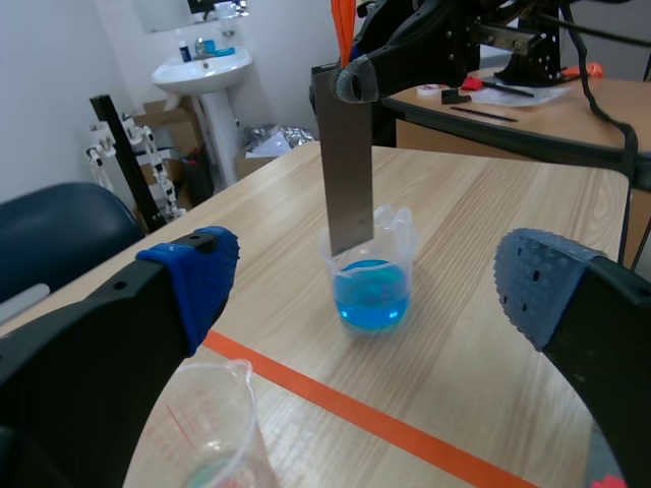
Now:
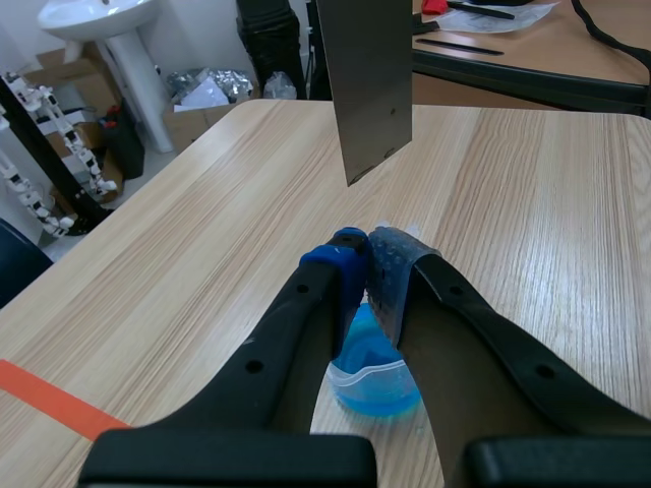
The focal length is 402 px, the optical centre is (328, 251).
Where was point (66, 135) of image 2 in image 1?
[155, 167]
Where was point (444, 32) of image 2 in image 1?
[474, 103]
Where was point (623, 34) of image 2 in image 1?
[618, 113]
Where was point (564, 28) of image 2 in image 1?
[572, 106]
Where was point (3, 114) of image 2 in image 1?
[113, 144]
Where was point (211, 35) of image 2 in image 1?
[286, 98]
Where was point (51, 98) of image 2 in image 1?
[150, 135]
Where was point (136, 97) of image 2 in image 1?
[216, 142]
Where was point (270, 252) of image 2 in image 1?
[309, 236]
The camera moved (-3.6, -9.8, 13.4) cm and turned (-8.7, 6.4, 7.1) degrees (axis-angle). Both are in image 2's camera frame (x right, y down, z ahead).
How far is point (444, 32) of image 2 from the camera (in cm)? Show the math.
Same point in image 1: (474, 103)
Lens distortion: small
With the camera's turn undone = (474, 103) rotated by (8.7, -6.4, -7.1) degrees = (410, 20)
Disparity in x = 410 - 444 = -34 px
Pixels from centre = 410 - 328 = 82 px
Depth = (focal length · move right - pixels from centre · move ahead) / disparity = (402 · (-3.6) - 82 · 13.4) / (-34) = (-1447.2 - 1098.8) / (-34) = -2546 / (-34) = 74.9 cm
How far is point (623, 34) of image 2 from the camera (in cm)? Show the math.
Same point in image 1: (618, 113)
Lens distortion: small
With the camera's turn undone = (618, 113) rotated by (8.7, -6.4, -7.1) degrees = (550, 20)
Disparity in x = 550 - 623 = -73 px
Pixels from centre = 550 - 328 = 222 px
Depth = (focal length · move right - pixels from centre · move ahead) / disparity = (402 · (-3.6) - 222 · 13.4) / (-73) = (-1447.2 - 2974.8) / (-73) = -4422 / (-73) = 60.6 cm
